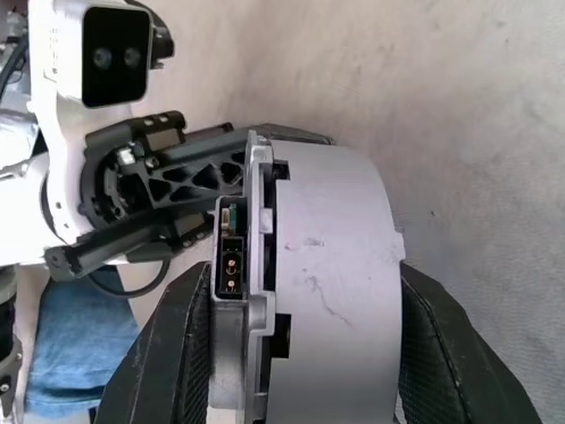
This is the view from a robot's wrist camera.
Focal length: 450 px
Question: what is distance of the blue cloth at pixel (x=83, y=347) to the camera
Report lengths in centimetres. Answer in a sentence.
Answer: In camera coordinates, the blue cloth at pixel (x=83, y=347) has a depth of 78.9 centimetres.

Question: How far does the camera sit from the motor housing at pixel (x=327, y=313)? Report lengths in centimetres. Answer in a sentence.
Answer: From where the picture was taken, the motor housing at pixel (x=327, y=313) is about 7.7 centimetres away.

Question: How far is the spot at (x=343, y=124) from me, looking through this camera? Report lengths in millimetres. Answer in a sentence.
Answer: The distance from the camera to the spot at (x=343, y=124) is 182 millimetres.

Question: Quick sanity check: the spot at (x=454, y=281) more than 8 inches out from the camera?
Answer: No.

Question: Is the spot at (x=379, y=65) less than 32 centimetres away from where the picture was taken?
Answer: Yes.

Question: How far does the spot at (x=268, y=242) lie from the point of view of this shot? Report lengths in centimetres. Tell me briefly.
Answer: The spot at (x=268, y=242) sits 8.5 centimetres from the camera.

